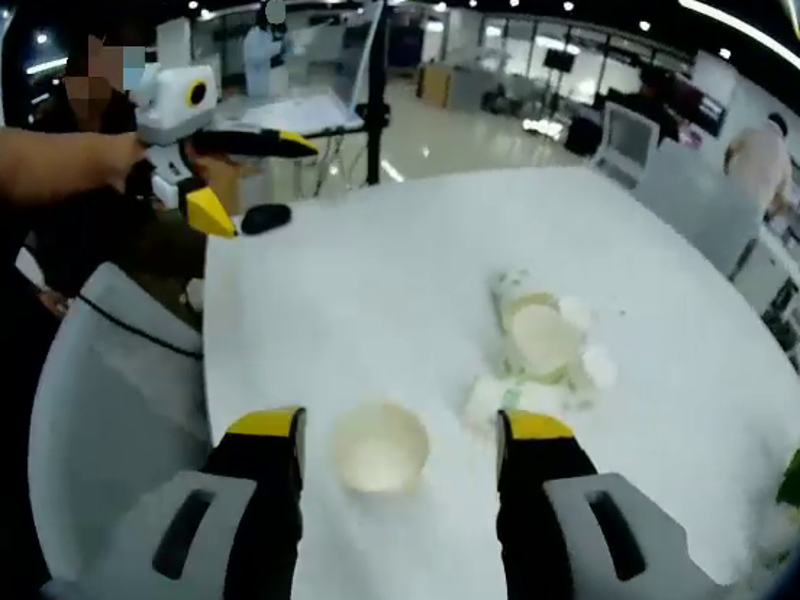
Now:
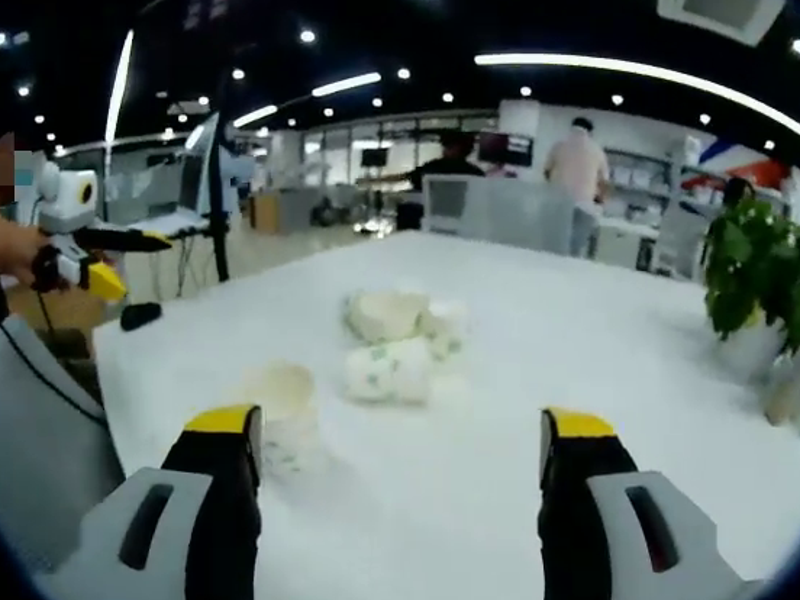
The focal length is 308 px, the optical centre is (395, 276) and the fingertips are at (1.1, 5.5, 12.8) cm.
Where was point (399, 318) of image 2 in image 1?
[545, 357]
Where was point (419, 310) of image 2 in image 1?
[569, 359]
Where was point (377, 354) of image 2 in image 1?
[510, 396]
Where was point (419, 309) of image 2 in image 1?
[569, 356]
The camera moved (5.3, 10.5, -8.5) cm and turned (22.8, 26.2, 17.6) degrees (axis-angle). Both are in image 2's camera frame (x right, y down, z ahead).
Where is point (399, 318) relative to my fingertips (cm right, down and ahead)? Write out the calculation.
In image 1: (545, 357)
Lens distortion: significant, but it mostly cancels in the depth
Corrected for the turn = (545, 357) rotated by (-22.8, -26.2, -17.6) degrees = (442, 456)
Disparity in y = 456 - 318 = 138 px
Pixels from centre = 456 - 276 = 180 px
Depth = (focal length · move down - pixels from centre · move ahead) / disparity = (308 · 10.5 - 180 · (-8.5)) / 138 = (3234 - (-1530)) / 138 = 4764 / 138 = 34.5 cm
Right of the camera = (x - centre x) · depth / focal length = (399 - 395) · 34.5 / 308 = 0.4 cm
Down from the camera = (y - centre y) · depth / focal length = (318 - 276) · 34.5 / 308 = 4.7 cm
From the fingertips = (right, down, depth) - fingertips = (0.4, 4.7, 34.5) - (1.1, 5.5, 12.8) = (-0.7, -0.8, 21.7) cm
Is that point where the fingertips would close? no
